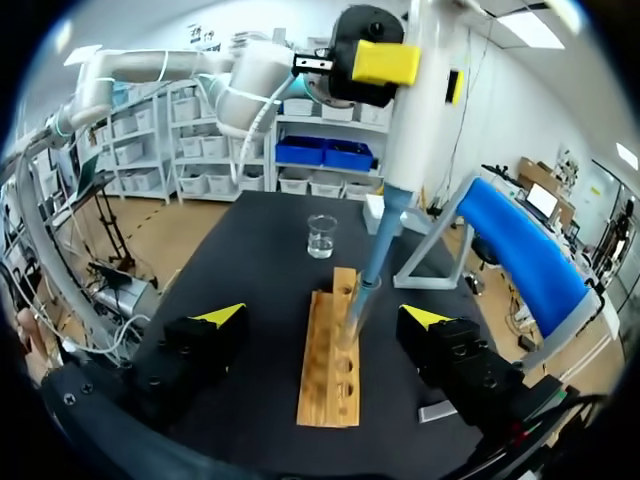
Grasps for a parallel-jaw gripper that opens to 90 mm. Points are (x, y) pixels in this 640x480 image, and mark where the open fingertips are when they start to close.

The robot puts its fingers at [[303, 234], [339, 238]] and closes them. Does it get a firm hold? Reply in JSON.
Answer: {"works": true}

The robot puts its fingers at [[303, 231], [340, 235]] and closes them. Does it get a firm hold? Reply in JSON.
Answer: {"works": true}

